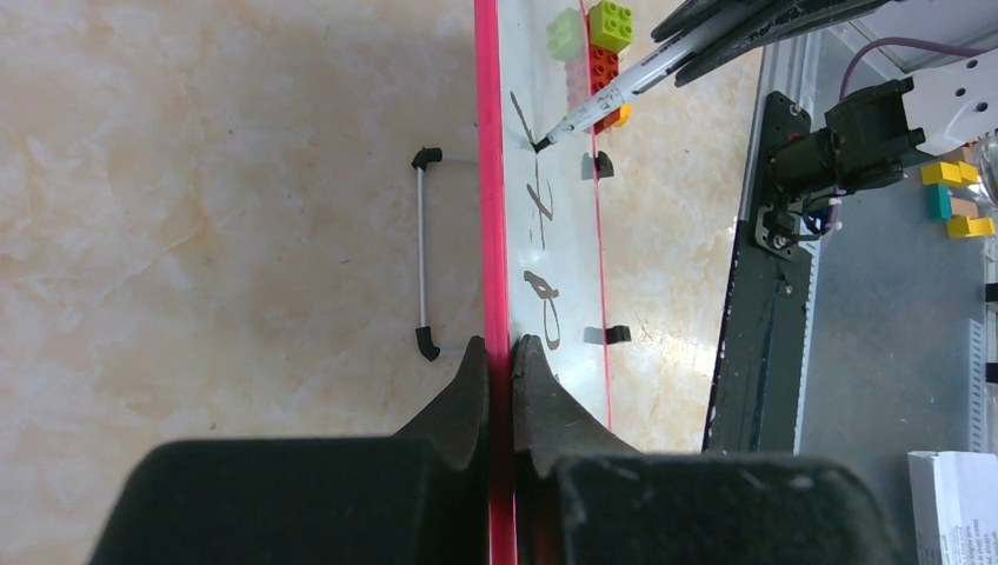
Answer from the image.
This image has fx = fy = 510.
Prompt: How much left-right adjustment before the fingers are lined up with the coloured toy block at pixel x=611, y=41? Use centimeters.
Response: right: 8.8 cm

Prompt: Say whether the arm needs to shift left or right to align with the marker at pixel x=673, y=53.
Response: right

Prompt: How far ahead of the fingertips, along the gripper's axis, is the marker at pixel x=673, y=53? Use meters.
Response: approx. 0.086 m

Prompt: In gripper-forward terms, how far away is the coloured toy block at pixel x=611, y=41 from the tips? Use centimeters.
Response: approx. 35.6 cm

